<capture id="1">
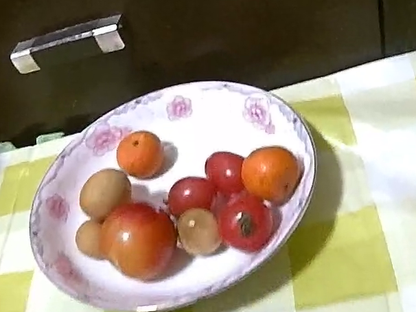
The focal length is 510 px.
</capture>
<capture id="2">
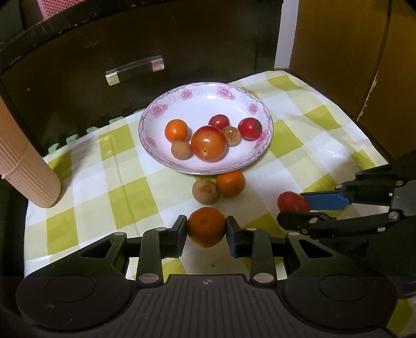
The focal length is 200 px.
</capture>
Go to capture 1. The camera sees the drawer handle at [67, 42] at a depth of 355 mm.
